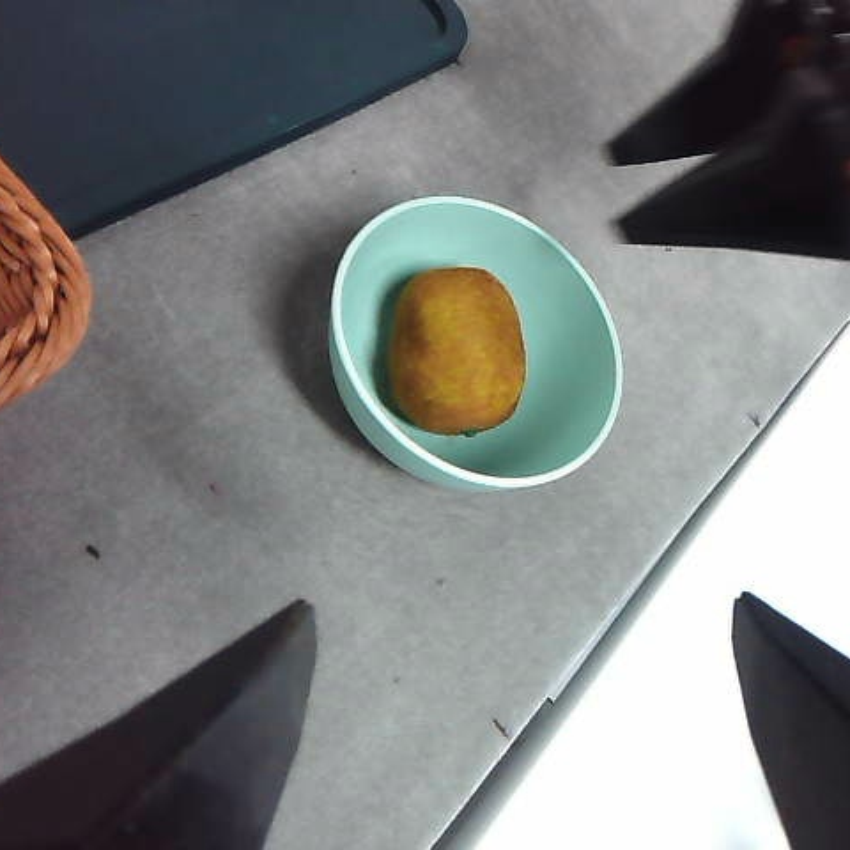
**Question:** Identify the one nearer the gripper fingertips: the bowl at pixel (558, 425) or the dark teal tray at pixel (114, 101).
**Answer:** The bowl

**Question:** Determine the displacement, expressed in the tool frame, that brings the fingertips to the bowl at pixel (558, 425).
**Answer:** Right 1.2 cm / down 4.6 cm / forward 20.8 cm

